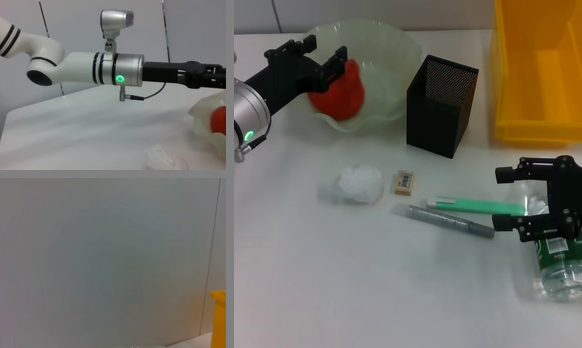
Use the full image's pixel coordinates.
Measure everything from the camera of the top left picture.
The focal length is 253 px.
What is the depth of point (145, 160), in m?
0.411
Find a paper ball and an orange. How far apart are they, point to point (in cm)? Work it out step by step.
Paper ball: pixel (167, 168), depth: about 38.1 cm
Orange: pixel (220, 119), depth: about 42.2 cm
Gap in the image plane: about 11.9 cm
Depth gap = 42.2 - 38.1 = 4.1 cm
Total distance = sqrt(gap in the image plane^2 + depth gap^2) = sqrt(11.9^2 + 4.1^2) = 12.6 cm
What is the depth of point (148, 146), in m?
0.464
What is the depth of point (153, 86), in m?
0.784
